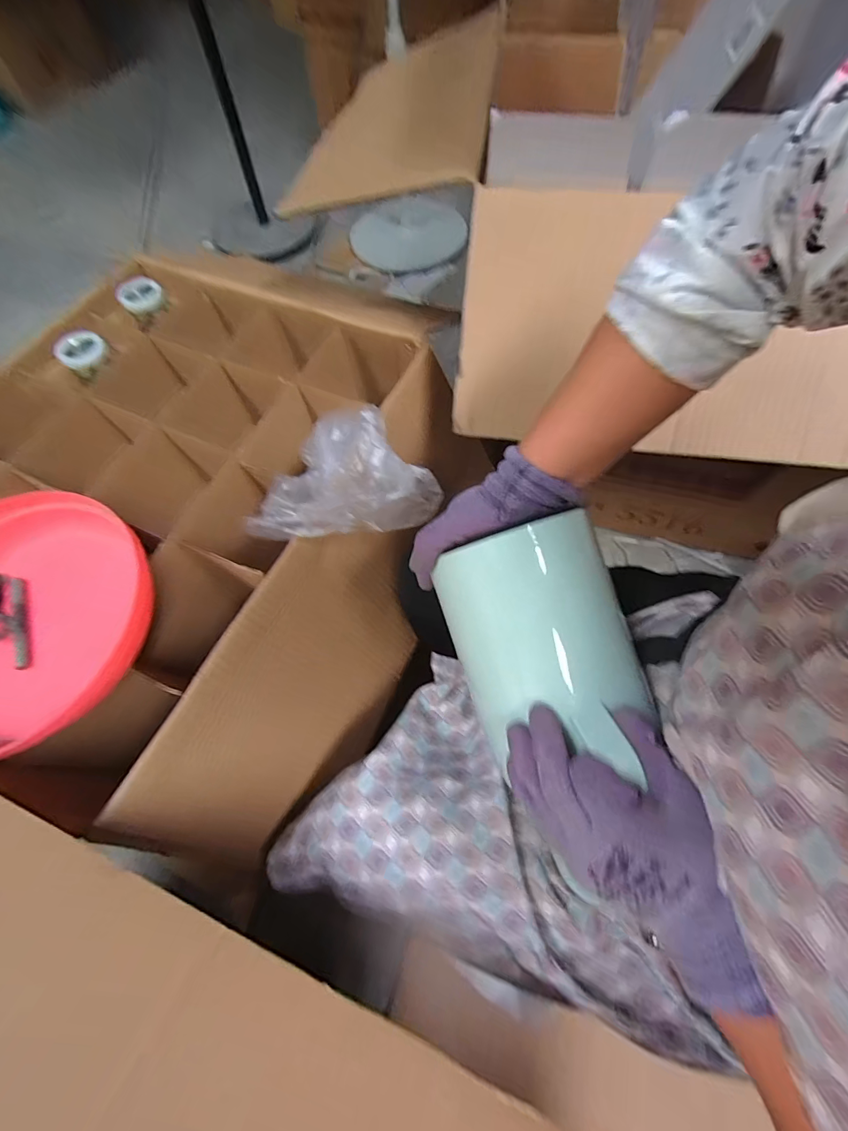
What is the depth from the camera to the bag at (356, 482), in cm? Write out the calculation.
Opposite edges: (248, 520), (442, 502)
Actual span across the view ≈ 20.9 cm
Apparent span = √((442 − 248)² + (520 − 502)²) = 195 px
Focal length ≈ 430 px
Distance from the camera = focal length × actual span / apparent span = 430 × 20.9 / 195 = 46.1 cm
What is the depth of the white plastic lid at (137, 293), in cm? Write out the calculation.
Opposite edges: (115, 295), (164, 295)
Actual span across the view ≈ 7.1 cm
Apparent span = 164 − 115 = 49 px
Distance from the camera = focal length × actual span / apparent span = 430 × 7.1 / 49 = 62.3 cm
